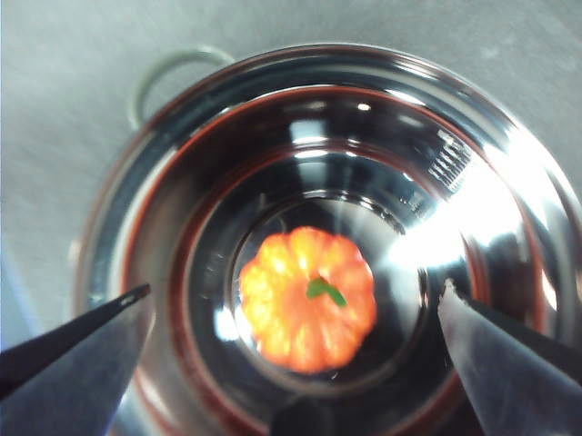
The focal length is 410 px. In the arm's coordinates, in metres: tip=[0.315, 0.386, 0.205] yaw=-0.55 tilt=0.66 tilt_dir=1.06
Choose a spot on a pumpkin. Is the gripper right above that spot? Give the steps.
Pumpkin: pixel (307, 299)
Where the gripper would land: (300, 313)
Offset right in the image ≈ 0.003 m
Offset up in the image ≈ 0.008 m
Image right, in the arm's axes = (cos(yaw), sin(yaw)) = (cos(-0.55), sin(-0.55)) = (0.853, -0.523)
Image up, in the arm's axes = (-sin(yaw), cos(yaw)) = (0.523, 0.853)
Move = offset right × image right + offset up × image up = 0.003 × (0.853, -0.523) + 0.008 × (0.523, 0.853) = (0.007, 0.005) m
Target = tip + move = (0.315, 0.386) + (0.007, 0.005) = (0.322, 0.391) m
Distance to move = √(0.007² + 0.005²) = 0.009 m
Lined up (within 0.02 m)? 0.009 < 0.02, so yes
